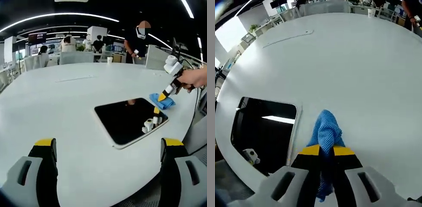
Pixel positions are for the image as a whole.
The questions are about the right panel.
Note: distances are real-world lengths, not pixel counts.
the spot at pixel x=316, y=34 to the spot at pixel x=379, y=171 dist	17.4 inches
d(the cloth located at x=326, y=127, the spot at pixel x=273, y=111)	4.5 inches
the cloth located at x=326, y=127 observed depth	4.2 inches
